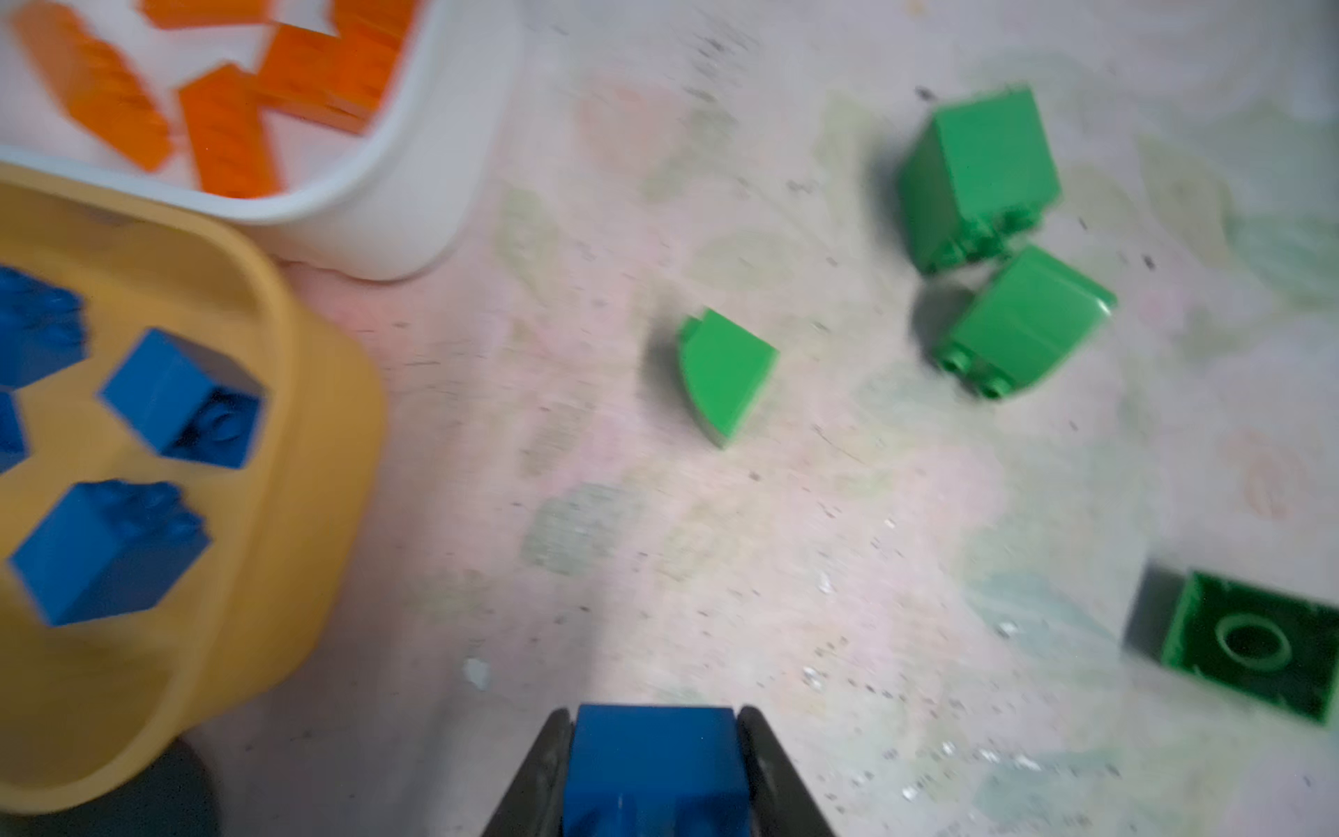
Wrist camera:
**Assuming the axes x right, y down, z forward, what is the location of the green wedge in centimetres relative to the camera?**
[2.4, -2.4, 15.4]

